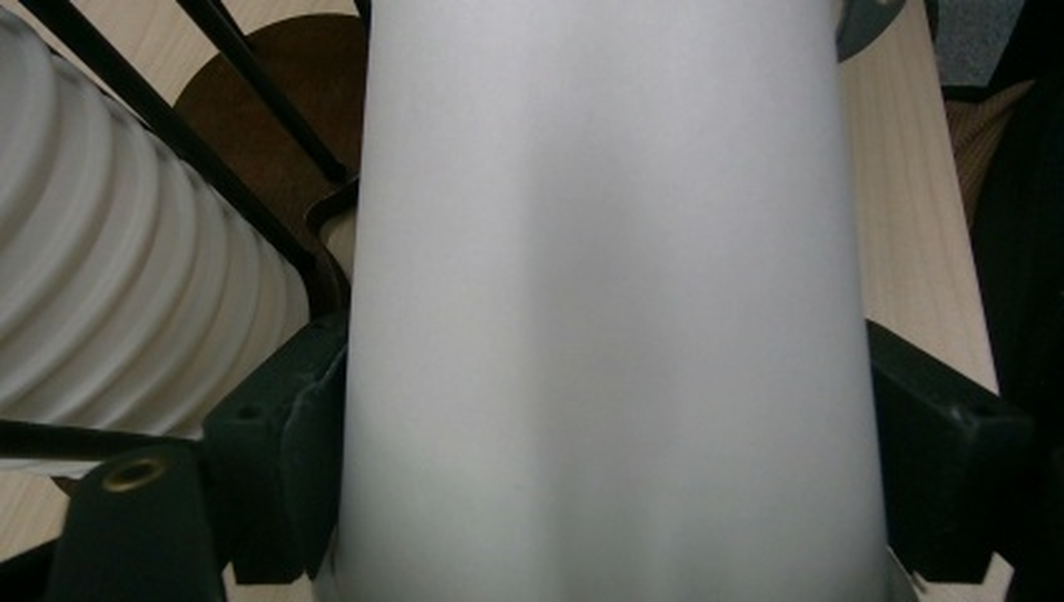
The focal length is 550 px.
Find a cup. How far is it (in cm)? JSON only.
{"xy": [608, 289], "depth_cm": 5.8}
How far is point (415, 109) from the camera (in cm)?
6.5
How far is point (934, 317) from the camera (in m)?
0.162
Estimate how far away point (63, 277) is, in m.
0.100
